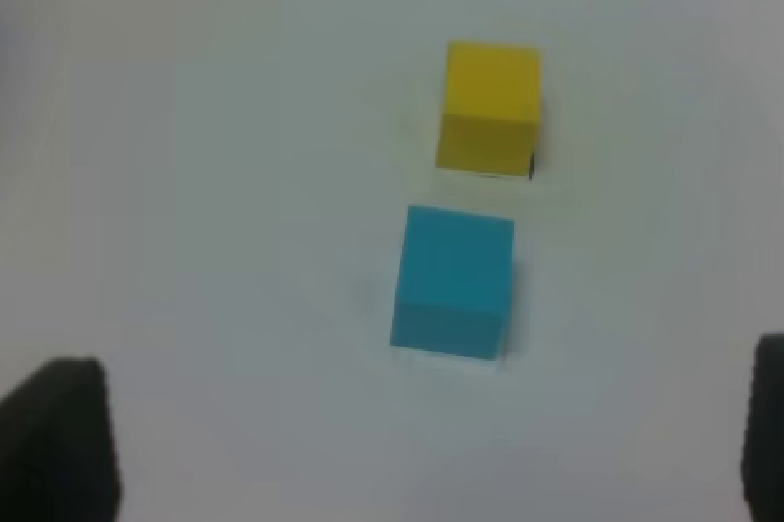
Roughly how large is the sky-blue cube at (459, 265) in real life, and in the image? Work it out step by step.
Real span ≈ 5.2 cm
Opposite edges: (446, 352), (467, 214)
Span in the image = √((467 - 446)² + (352 - 214)²) = 140 px
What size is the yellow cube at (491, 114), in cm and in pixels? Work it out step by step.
Real span ≈ 5.5 cm
Opposite edges: (486, 173), (497, 45)
Span in the image = √((497 - 486)² + (173 - 45)²) = 128 px
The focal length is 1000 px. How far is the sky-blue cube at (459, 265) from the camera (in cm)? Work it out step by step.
Distance from the camera = focal length × real span / span in the image = 1000 × 5.2 / 140 = 37.1 cm
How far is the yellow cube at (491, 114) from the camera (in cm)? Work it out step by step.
Distance from the camera = focal length × real span / span in the image = 1000 × 5.5 / 128 = 43.0 cm
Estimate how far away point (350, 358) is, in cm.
37.8
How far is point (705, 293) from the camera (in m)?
0.405
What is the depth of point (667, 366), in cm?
38.4
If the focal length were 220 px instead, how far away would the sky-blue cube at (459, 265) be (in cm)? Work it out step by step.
Distance from the camera = focal length × real span / span in the image = 220 × 5.2 / 140 = 8.2 cm
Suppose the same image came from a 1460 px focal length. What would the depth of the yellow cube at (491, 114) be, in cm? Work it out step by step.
Distance from the camera = focal length × real span / span in the image = 1460 × 5.5 / 128 = 62.7 cm
